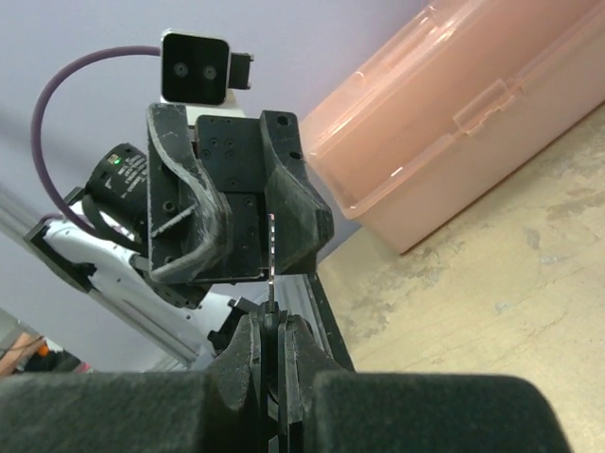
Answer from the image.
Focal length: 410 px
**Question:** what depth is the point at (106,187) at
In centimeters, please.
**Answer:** From the lens, the point at (106,187) is about 29.4 cm away.

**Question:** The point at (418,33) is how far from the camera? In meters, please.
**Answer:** The point at (418,33) has a depth from the camera of 0.557 m.

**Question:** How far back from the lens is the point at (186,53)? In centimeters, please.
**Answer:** Measured from the camera, the point at (186,53) is 24.8 cm away.

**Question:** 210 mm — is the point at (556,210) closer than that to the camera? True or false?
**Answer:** False.

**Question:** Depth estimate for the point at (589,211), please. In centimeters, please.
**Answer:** From the lens, the point at (589,211) is about 44.5 cm away.

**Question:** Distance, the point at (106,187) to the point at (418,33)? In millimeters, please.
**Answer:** distance from the point at (106,187) to the point at (418,33) is roughly 459 mm

